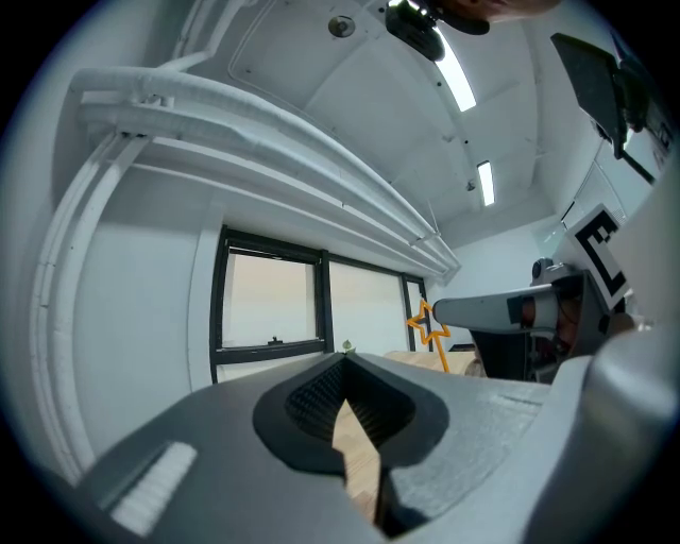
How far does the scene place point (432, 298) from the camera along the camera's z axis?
2980 mm

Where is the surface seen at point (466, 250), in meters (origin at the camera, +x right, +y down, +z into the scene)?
(2.998, -0.532, 3.237)

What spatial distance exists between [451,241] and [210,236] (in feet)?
14.841

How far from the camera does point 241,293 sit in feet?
3.339

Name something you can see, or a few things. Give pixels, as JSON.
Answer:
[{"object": "star stick", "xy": [429, 325]}]

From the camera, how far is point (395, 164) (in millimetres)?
2117

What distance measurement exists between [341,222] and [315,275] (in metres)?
0.555

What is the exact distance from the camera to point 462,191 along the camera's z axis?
263.0cm

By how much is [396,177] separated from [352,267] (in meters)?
1.736

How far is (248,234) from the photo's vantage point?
43.63 inches

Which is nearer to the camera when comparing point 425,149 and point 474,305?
point 474,305

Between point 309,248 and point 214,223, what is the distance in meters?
0.847

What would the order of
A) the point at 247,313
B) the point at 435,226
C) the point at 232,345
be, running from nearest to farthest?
the point at 232,345 < the point at 247,313 < the point at 435,226

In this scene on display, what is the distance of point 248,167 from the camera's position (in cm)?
81.4

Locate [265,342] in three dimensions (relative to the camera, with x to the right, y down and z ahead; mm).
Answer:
(-545, 505, 1035)

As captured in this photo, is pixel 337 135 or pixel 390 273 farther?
pixel 390 273

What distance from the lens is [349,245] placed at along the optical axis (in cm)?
149.0

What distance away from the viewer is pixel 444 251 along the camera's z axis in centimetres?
239.7
